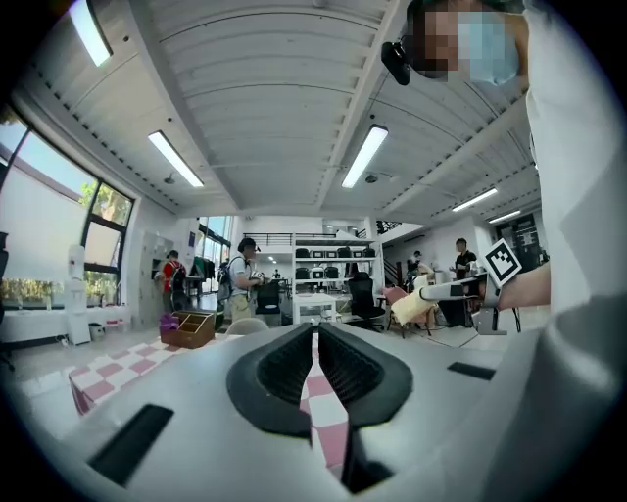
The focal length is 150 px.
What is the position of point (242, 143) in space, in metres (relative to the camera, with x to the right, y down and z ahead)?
(-1.028, -1.521, 1.718)

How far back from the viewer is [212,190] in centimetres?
272.0

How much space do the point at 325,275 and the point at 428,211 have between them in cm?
386.0

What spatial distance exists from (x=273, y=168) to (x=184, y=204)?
2.809 meters

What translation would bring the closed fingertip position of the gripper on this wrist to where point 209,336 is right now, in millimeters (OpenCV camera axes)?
(-477, 332, 411)

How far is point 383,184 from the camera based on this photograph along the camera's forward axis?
2.831 metres

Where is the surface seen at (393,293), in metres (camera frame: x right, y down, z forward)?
(1.267, 0.701, 2.172)

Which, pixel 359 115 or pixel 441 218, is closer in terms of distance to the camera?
pixel 359 115

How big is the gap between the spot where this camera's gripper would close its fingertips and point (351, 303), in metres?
2.791

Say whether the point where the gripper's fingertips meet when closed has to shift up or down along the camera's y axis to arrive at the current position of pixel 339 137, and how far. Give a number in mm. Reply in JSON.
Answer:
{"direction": "up", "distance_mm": 1551}

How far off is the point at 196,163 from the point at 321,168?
2163mm

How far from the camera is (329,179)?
8.045 feet

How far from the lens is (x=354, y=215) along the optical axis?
150.46 inches

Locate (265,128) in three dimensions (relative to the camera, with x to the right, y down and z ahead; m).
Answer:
(-0.628, -1.568, 1.544)

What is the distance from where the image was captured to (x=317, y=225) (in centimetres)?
593.0

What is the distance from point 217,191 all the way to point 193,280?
276.9cm

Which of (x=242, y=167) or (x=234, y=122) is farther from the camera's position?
(x=242, y=167)

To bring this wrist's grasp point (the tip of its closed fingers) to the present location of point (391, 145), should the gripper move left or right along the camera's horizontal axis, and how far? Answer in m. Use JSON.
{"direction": "right", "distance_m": 1.147}

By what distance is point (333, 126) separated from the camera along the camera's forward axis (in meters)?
1.570

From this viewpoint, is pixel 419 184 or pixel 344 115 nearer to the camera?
pixel 344 115

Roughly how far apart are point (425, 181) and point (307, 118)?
99.22 inches

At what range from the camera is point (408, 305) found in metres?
0.249

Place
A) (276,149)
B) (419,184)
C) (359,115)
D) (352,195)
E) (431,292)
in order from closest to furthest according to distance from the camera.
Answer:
(431,292) < (359,115) < (276,149) < (419,184) < (352,195)

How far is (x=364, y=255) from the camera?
326.2 cm

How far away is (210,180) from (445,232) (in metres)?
7.143

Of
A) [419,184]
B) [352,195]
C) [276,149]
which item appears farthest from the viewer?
[352,195]

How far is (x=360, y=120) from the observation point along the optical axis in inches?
56.84
